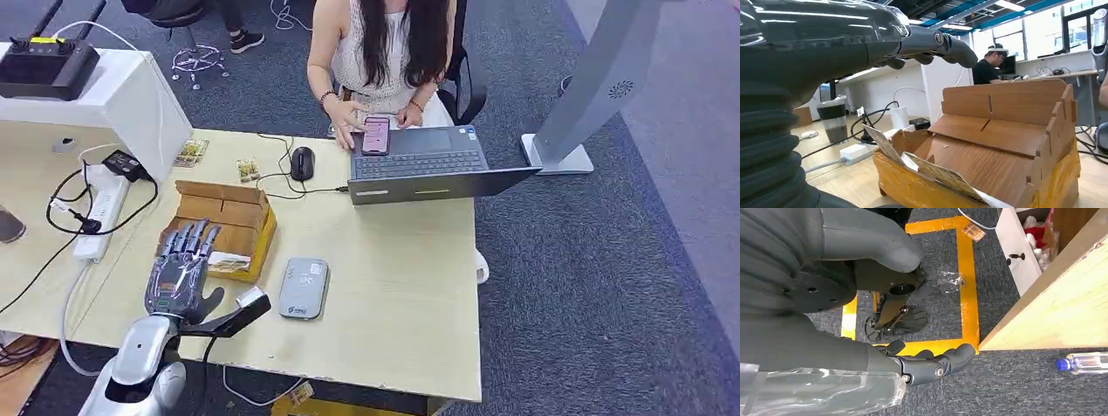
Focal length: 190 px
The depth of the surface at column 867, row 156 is 49.2 cm.
